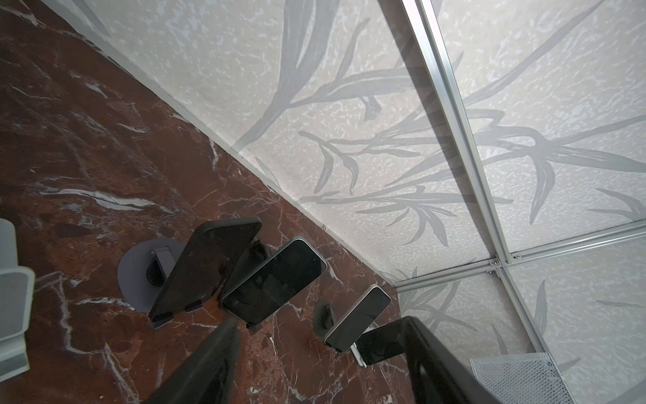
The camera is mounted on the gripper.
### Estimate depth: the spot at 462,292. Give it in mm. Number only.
812

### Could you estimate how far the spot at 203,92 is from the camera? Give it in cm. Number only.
41.5

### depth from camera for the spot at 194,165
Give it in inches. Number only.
15.1

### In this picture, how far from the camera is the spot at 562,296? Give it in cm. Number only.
65.2

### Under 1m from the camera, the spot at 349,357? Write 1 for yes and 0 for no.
1

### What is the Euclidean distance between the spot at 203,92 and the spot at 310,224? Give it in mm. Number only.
354

